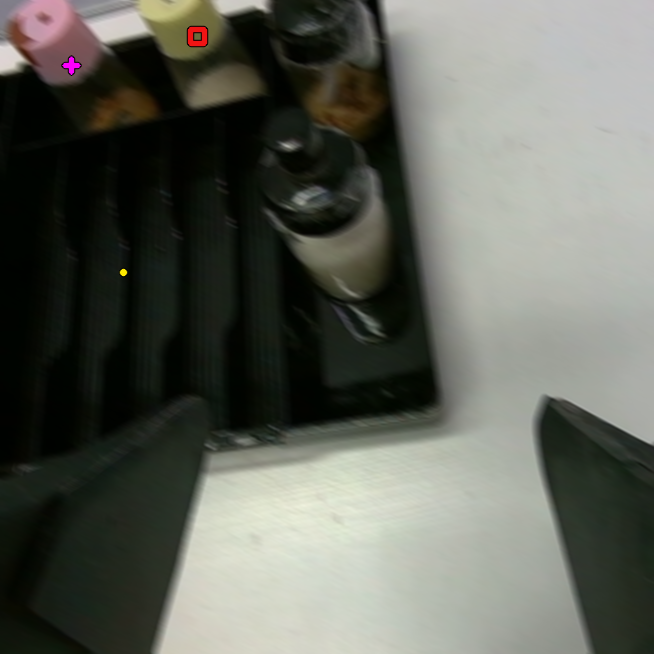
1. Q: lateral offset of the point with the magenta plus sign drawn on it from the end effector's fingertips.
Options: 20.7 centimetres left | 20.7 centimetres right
20.7 centimetres left
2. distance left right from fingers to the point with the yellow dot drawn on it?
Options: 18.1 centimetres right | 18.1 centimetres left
18.1 centimetres left
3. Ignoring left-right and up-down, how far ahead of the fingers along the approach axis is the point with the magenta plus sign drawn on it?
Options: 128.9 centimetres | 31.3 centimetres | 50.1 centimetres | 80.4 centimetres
31.3 centimetres
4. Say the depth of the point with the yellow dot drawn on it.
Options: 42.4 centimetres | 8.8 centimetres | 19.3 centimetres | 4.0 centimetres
42.4 centimetres
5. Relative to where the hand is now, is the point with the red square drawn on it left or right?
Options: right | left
left
